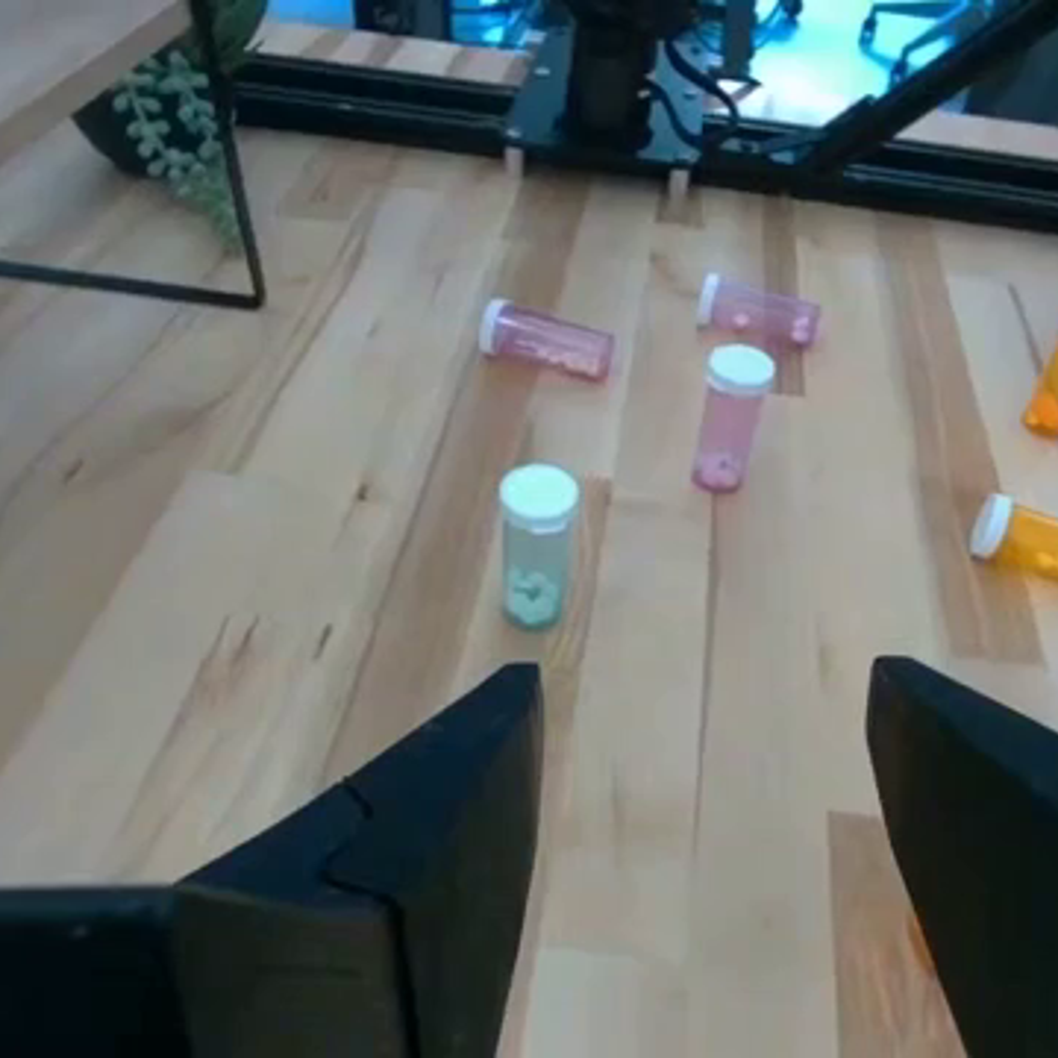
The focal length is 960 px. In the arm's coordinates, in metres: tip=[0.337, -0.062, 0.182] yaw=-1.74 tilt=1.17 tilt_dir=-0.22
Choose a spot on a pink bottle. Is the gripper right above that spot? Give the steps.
Pink bottle: at (521, 336)
Spot straight below the gripper: below the image
Error right in the image ≈ -0.040 m
Error up in the image ≈ 0.335 m
Image right, in the arm's axes = (cos(yaw), sin(yaw)) = (cos(-1.74), sin(-1.74)) = (-0.168, -0.986)
Image up, in the arm's axes = (-sin(yaw), cos(yaw)) = (0.986, -0.168)
Move = error right × image right + error up × image up = -0.040 × (-0.168, -0.986) + 0.335 × (0.986, -0.168) = (0.337, -0.017) m
Goal = tip + move = (0.337, -0.062) + (0.337, -0.017) = (0.674, -0.079) m
Length of the move = √(0.337² + (-0.017)²) = 0.337 m
Lined up (within 0.02 m)? 0.337 ≥ 0.02, so no
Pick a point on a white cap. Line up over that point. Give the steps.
White cap: at (539, 495)
Spot straight below the gripper: below the image
Error right in the image ≈ -0.024 m
Error up in the image ≈ 0.174 m
Image right, in the arm's axes = (cos(yaw), sin(yaw)) = (cos(-1.74), sin(-1.74)) = (-0.168, -0.986)
Image up, in the arm's axes = (-sin(yaw), cos(yaw)) = (0.986, -0.168)
Move = error right × image right + error up × image up = -0.024 × (-0.168, -0.986) + 0.174 × (0.986, -0.168) = (0.176, -0.006) m
Goal = tip + move = (0.337, -0.062) + (0.176, -0.006) = (0.513, -0.068) m
Length of the move = √(0.176² + (-0.006)²) = 0.176 m
Lined up before moving (within 0.02 m)? 0.176 ≥ 0.02, so no
